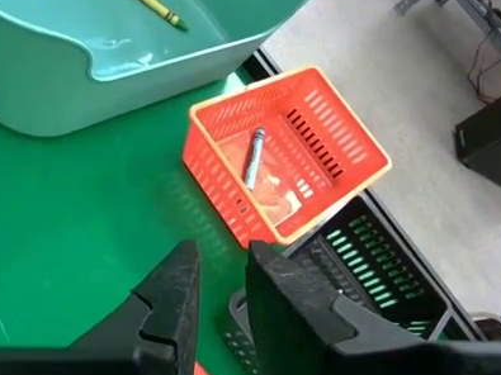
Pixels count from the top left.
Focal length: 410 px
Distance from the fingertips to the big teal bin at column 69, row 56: 144 mm.
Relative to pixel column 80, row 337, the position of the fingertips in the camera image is higher.
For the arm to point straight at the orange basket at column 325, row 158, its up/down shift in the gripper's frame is 49 mm down.
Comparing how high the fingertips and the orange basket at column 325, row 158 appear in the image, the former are lower.
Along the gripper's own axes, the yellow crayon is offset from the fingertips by 45 mm to the left, 82 mm up and 331 mm forward.
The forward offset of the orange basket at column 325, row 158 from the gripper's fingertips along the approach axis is 271 mm.
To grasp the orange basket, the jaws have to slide right.
